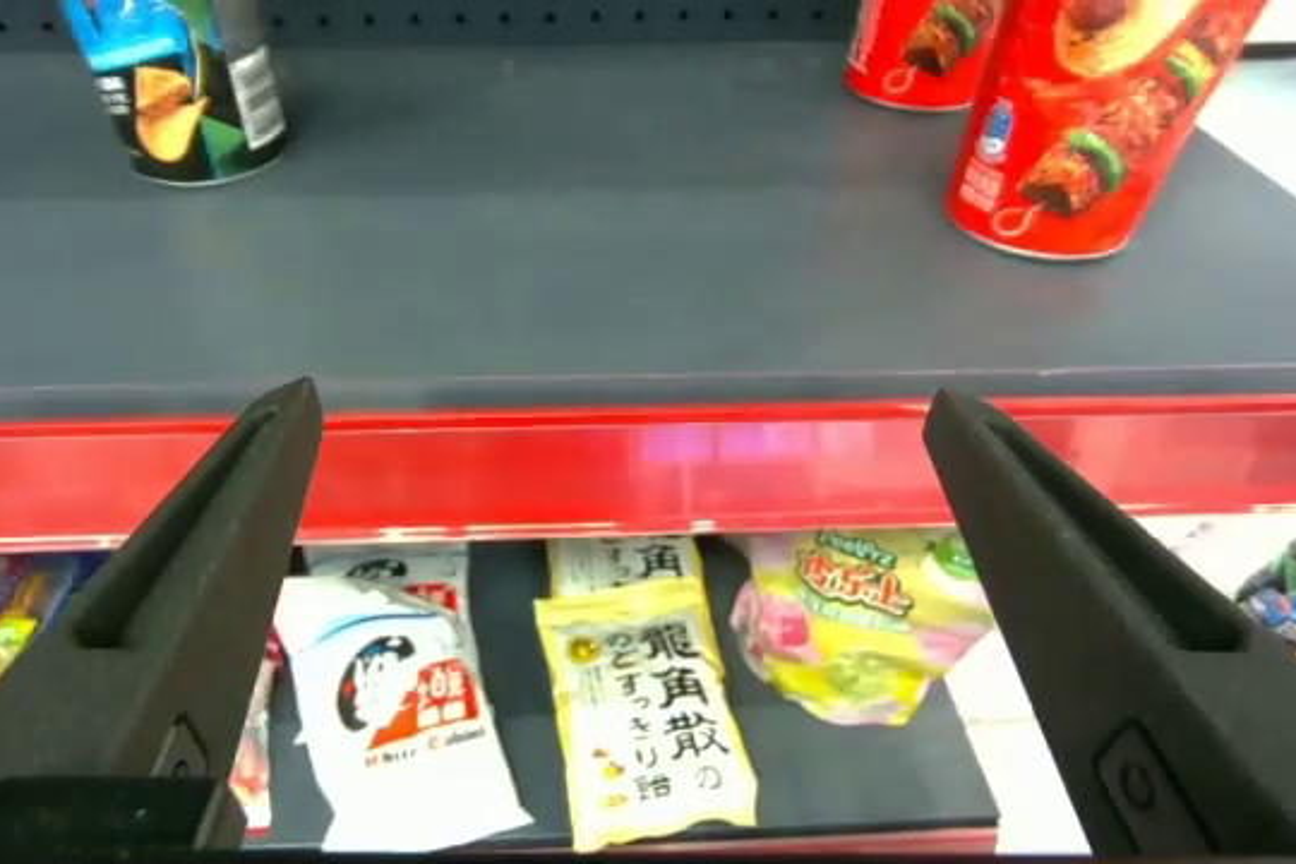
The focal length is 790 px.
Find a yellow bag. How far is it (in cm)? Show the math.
Location: (658, 771)
Opposite edges: (556, 727), (722, 699)
Span in the image = sqrt((722 - 556)**2 + (727 - 699)**2) = 168 px
Physical span ~ 12.0 cm
Depth = focal length * physical span / span in the image = 790 * 12.0 / 168 = 56.4 cm
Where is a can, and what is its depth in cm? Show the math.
Location: (1107, 68)
Opposite edges: (995, 51), (1176, 150)
Span in the image = sqrt((1176 - 995)**2 + (150 - 51)**2) = 206 px
Physical span ~ 6.6 cm
Depth = focal length * physical span / span in the image = 790 * 6.6 / 206 = 25.3 cm
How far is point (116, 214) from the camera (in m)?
0.300
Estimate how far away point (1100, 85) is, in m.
0.245
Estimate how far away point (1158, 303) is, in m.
0.263
